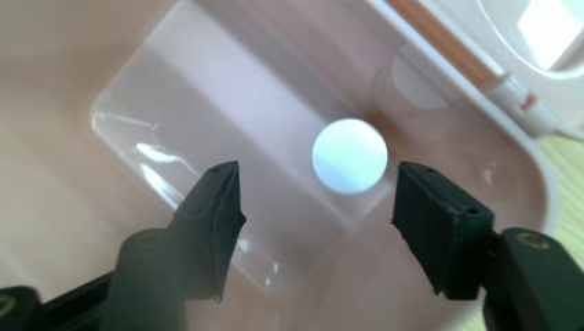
[request] For my lab report, what is the width of the white bottle, in inches?
[reply] 1.6in
[request] What's the distance from my viewpoint to the white bottle, in inches?
[reply] 6.3in
